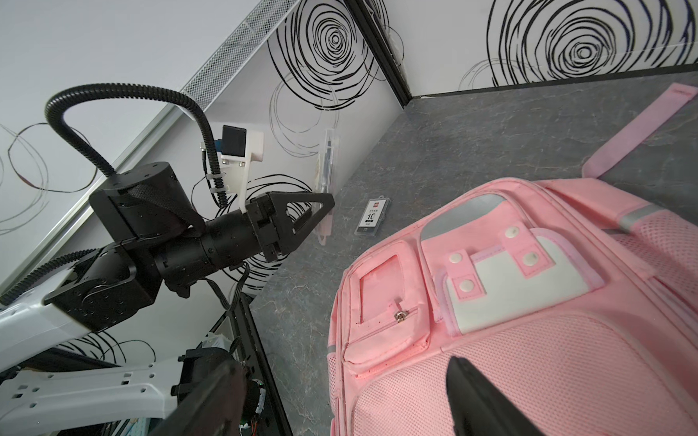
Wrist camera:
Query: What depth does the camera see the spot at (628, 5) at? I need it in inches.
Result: approximately 15.2 inches
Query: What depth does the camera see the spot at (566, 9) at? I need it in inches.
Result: approximately 17.2 inches
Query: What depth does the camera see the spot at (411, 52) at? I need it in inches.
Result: approximately 28.1 inches
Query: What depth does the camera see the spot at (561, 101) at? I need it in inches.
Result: approximately 17.6 inches
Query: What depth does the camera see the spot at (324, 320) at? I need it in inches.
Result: approximately 19.2 inches
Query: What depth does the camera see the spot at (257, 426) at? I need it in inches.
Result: approximately 16.7 inches
